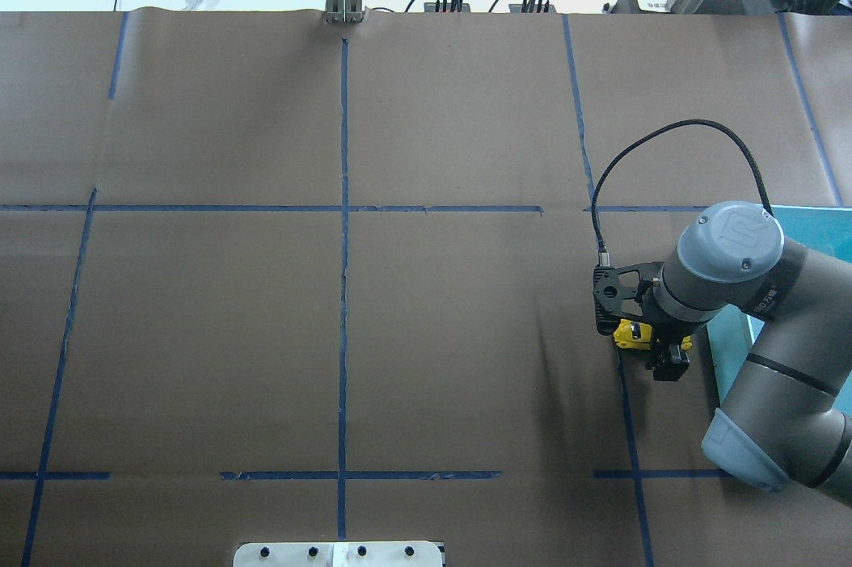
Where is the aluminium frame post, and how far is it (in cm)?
(344, 3), 99.1 cm
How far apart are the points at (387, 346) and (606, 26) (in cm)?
72.3
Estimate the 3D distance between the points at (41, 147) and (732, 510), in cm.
115.7
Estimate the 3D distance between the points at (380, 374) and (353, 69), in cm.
53.8
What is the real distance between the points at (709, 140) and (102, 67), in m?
1.04
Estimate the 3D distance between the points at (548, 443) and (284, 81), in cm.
72.0
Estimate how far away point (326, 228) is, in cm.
88.8
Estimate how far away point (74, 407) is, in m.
0.79
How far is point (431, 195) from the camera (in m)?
0.90
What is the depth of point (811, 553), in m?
0.73
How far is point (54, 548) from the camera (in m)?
0.72
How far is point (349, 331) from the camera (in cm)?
82.7
